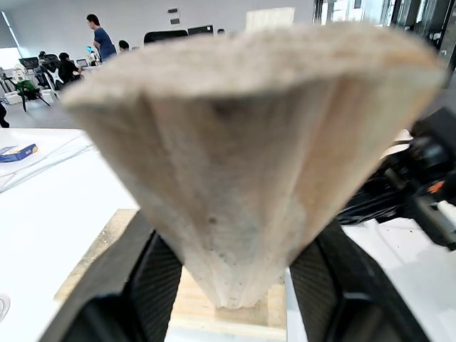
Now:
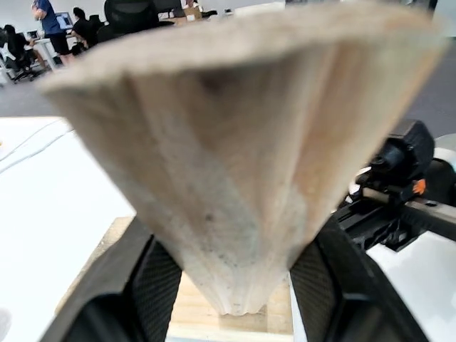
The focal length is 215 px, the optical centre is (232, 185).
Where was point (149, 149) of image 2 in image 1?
moved
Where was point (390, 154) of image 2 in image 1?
hidden
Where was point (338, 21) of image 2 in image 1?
moved
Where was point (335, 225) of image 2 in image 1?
on the gripper
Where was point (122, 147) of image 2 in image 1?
moved
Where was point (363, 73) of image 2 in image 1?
moved
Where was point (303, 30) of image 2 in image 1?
moved
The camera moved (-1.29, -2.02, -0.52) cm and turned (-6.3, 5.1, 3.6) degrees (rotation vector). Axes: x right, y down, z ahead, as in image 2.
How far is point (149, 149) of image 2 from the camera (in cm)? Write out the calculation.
Match in image 1: it moved, so can't triangulate
Depth by eye ≈ 4.3 cm
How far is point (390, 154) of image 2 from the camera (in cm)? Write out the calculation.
Match in image 1: hidden, so can't triangulate
Depth by eye ≈ 14.8 cm
